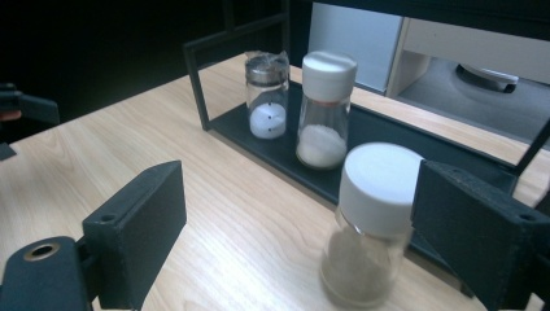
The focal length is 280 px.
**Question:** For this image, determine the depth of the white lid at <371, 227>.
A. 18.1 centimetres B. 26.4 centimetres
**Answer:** A

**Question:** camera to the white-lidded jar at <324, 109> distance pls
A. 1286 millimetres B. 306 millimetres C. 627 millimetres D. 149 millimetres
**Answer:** B

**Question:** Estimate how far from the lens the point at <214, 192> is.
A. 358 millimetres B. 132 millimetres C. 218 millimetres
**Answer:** A

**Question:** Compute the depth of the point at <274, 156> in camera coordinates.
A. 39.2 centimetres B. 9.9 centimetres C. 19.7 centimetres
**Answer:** A

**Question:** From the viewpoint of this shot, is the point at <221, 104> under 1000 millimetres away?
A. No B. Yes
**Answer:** B

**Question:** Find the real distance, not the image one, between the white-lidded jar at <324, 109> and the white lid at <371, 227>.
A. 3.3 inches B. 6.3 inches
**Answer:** B

